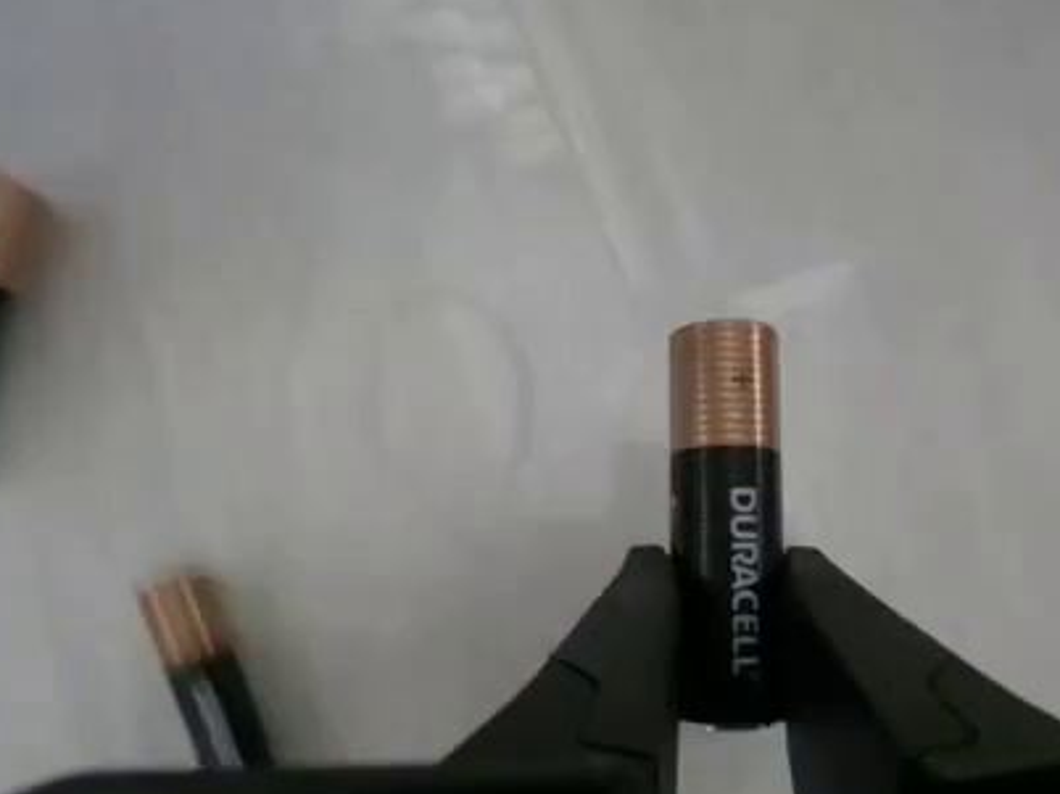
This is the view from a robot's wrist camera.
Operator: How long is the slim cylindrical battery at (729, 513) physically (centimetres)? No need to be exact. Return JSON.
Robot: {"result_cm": 5}
